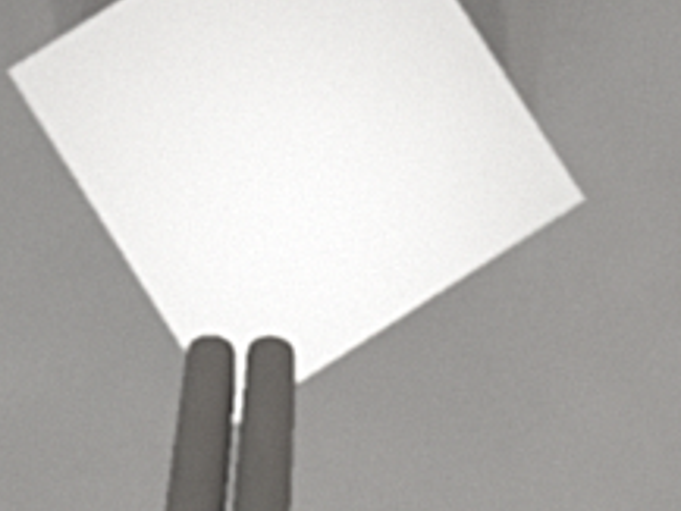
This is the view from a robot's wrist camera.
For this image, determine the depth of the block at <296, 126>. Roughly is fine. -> 19cm
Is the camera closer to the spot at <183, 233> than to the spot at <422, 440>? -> Yes
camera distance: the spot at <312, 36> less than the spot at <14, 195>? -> Yes
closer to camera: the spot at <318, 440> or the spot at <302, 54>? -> The spot at <302, 54>
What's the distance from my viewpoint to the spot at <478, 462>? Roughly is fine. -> 24cm
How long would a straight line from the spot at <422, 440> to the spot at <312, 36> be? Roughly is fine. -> 8cm
